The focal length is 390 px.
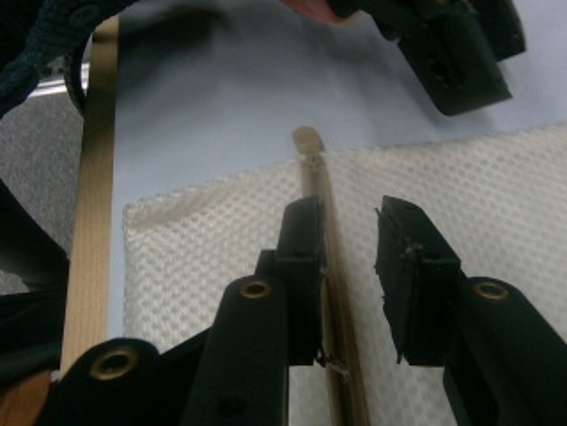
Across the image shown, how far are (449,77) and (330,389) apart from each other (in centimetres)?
11.4

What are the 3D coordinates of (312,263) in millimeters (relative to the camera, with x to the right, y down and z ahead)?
(6, 10, 75)

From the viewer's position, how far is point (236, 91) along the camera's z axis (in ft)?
0.610

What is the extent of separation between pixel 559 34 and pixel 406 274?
18.3cm

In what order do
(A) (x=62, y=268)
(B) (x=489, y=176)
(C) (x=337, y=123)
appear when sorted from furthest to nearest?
(A) (x=62, y=268) → (C) (x=337, y=123) → (B) (x=489, y=176)

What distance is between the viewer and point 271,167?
157 mm

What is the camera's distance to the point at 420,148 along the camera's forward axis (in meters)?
0.155

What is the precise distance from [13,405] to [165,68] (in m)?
0.185

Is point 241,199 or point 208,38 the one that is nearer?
point 241,199

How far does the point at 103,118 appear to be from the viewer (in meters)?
0.208

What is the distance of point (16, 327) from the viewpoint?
23.7 cm

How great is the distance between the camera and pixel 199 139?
17.5 cm

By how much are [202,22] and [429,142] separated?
0.457 ft

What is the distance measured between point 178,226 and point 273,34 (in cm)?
11.7

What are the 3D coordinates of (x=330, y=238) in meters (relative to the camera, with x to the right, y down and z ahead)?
(0.017, 0.009, 0.141)

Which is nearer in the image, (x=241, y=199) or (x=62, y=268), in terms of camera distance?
(x=241, y=199)

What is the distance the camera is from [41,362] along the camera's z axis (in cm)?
22.6

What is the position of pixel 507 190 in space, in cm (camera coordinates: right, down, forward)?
(8.7, -0.9, 14.4)

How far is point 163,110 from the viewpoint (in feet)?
0.608

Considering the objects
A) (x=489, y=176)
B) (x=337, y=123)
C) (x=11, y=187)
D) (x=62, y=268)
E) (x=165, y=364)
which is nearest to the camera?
(x=165, y=364)

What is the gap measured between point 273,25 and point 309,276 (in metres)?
0.171

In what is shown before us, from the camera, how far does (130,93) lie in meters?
0.193

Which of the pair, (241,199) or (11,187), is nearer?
(241,199)
